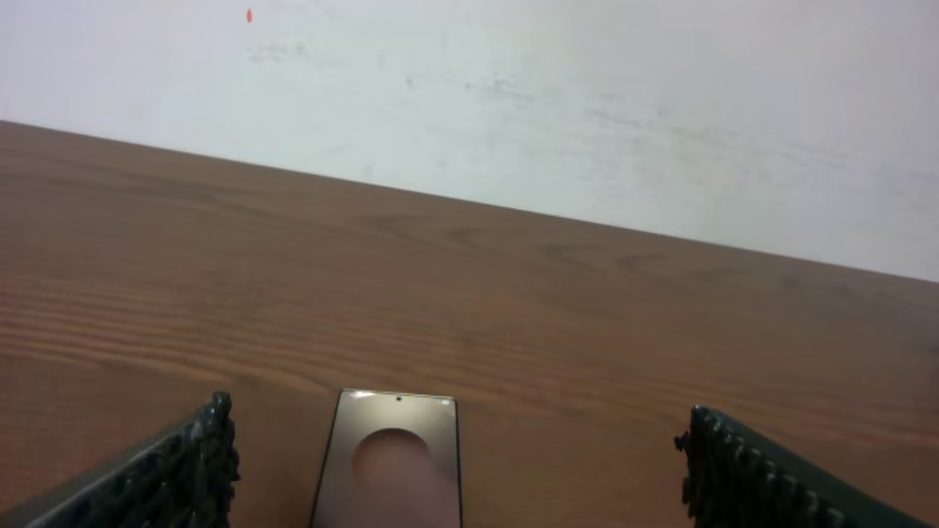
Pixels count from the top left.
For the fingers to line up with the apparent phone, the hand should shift 4.8 cm left.
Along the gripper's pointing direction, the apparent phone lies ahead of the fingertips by 12.0 cm.
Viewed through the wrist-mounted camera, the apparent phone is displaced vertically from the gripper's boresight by 15.6 cm down.
